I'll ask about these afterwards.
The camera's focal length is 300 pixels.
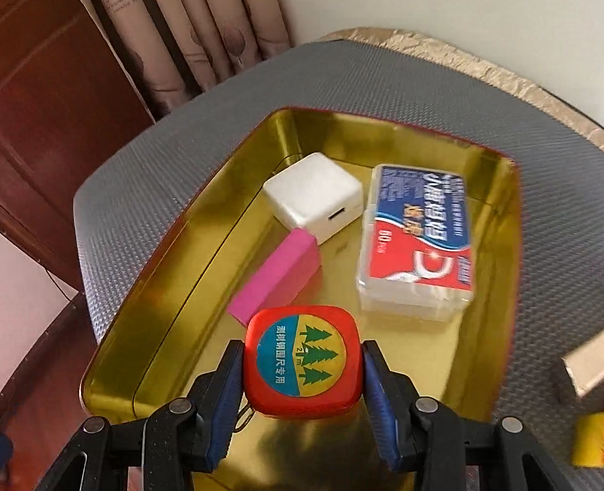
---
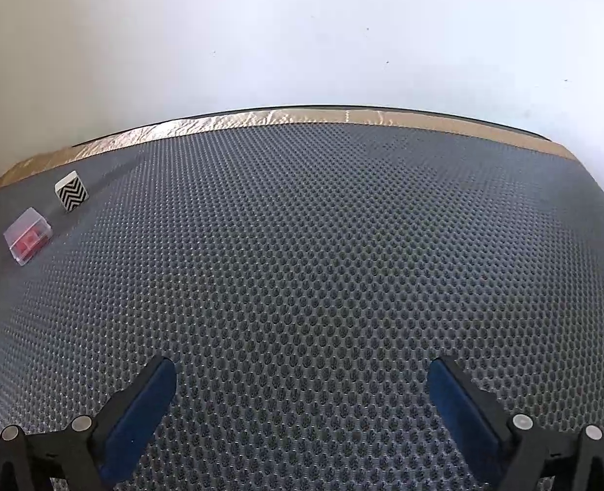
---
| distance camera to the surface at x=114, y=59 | 32.8 cm |
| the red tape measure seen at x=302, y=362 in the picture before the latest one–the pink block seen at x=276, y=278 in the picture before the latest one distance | 5.9 cm |
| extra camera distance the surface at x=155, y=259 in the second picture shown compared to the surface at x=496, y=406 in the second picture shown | 11.6 cm |
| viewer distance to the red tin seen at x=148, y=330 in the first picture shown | 15.3 cm |
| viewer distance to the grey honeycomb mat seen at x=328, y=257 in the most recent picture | 16.9 cm |
